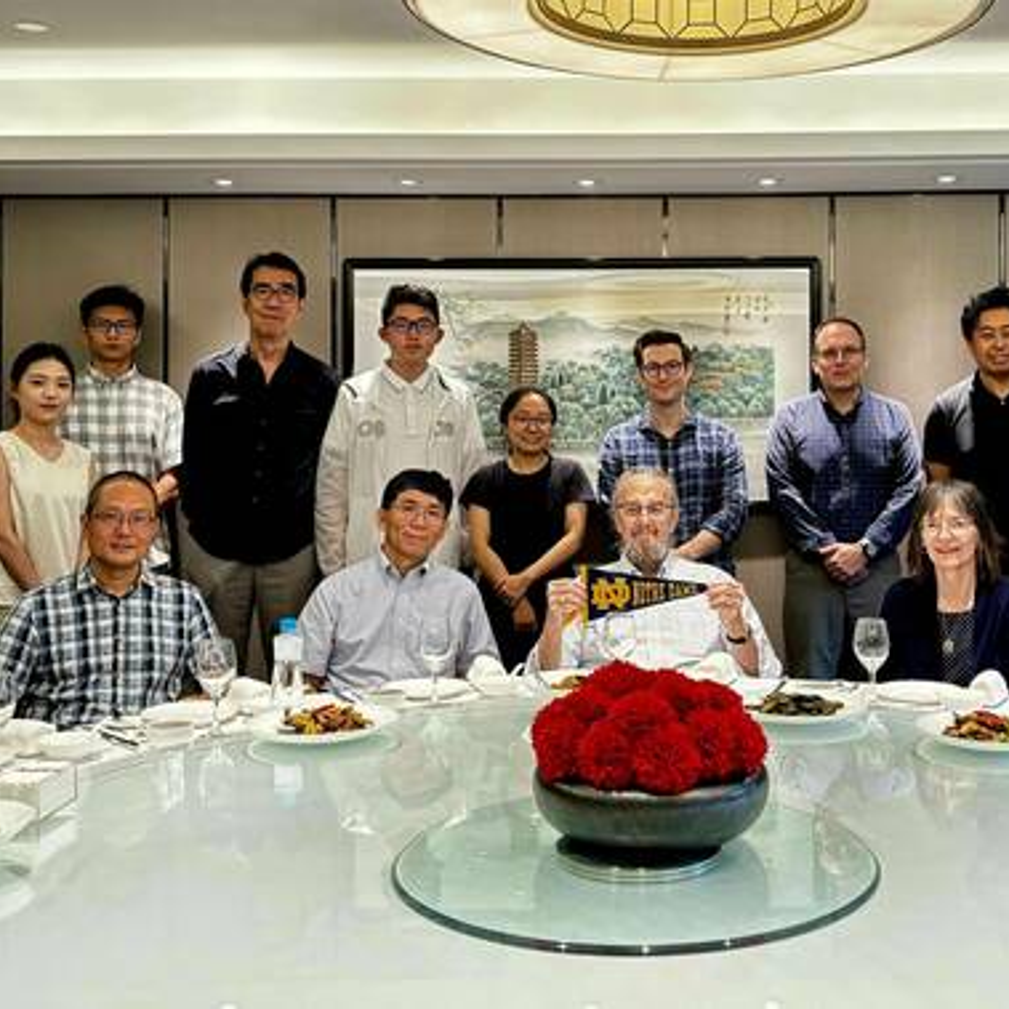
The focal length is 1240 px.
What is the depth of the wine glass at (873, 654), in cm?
263.7
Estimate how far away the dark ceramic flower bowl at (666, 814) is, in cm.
159.0
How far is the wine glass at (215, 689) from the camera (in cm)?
237.5
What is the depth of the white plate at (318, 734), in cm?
235.9
